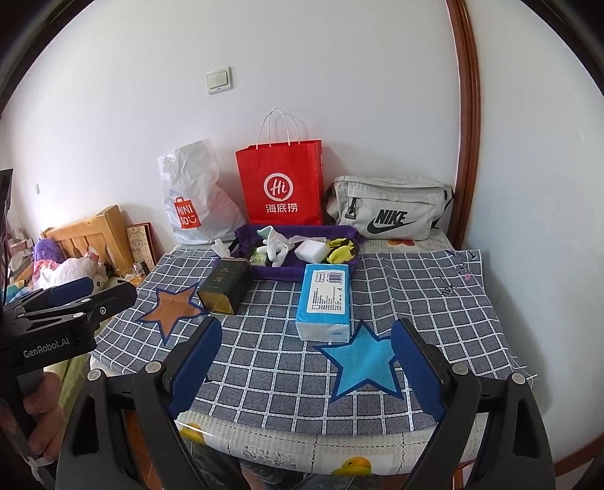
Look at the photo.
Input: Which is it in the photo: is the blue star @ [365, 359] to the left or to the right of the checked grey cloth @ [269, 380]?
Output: right
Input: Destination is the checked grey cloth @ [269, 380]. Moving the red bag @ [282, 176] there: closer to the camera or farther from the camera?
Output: closer
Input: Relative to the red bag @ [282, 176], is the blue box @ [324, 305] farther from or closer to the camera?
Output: closer
